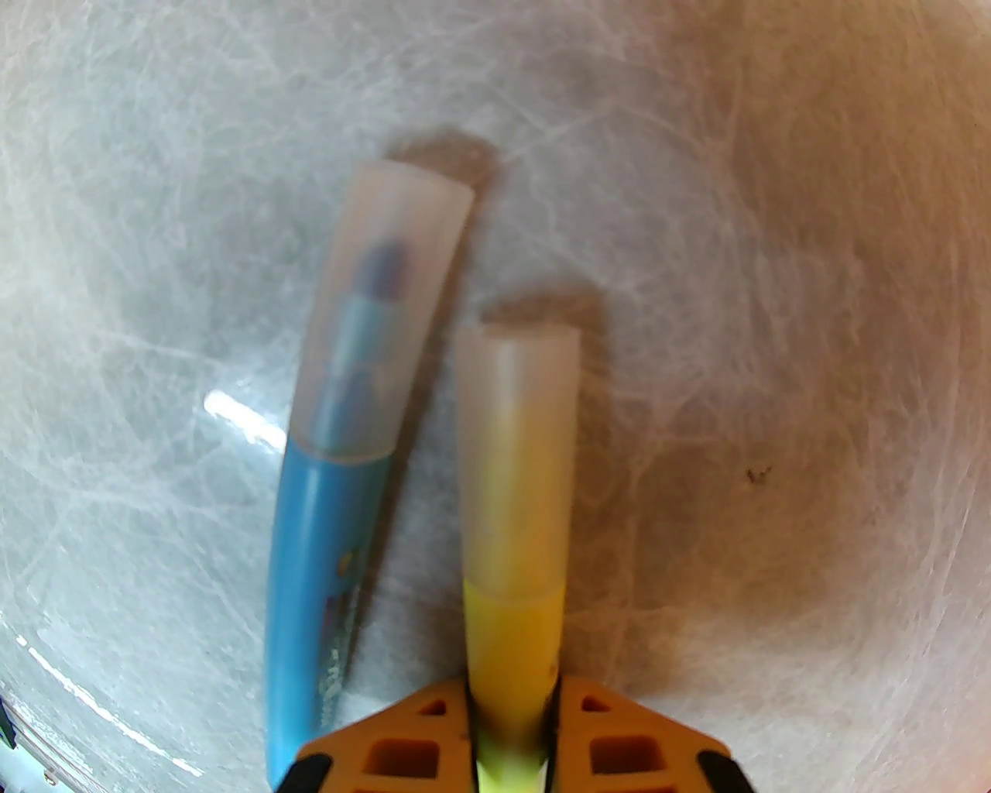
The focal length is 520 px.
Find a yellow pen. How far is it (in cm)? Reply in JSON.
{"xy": [517, 375], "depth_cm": 5.9}
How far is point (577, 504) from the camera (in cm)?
7.8
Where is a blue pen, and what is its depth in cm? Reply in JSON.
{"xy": [404, 216], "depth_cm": 6.2}
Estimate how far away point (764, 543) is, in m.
0.080
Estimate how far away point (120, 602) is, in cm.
8.8
